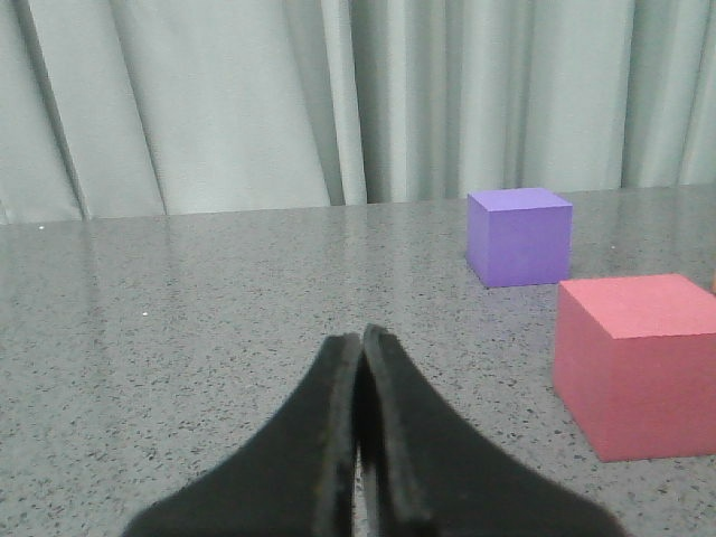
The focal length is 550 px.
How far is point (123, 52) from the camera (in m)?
0.604
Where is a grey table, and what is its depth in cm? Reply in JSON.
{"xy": [169, 314], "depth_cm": 39.6}
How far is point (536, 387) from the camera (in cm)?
28.5
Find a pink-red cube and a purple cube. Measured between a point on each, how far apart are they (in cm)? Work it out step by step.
Pink-red cube: at (643, 363), depth: about 21.7 cm
Purple cube: at (520, 235), depth: about 39.5 cm
Offset in the image plane: about 5.3 cm
Depth offset = 39.5 - 21.7 = 17.8 cm
Total distance = sqrt(offset in the image plane^2 + depth offset^2) = sqrt(5.3^2 + 17.8^2) = 18.6 cm
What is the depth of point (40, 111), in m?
0.618
